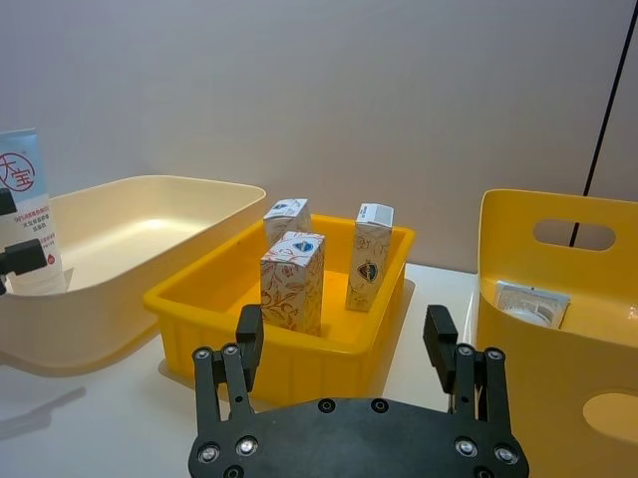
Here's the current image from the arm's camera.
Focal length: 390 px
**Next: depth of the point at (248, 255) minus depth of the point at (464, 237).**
-6.5 cm.

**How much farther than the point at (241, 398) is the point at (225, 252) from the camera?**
25.6 cm.

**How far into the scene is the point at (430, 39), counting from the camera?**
43.1 cm.

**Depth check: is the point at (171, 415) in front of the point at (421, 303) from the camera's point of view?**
Yep.

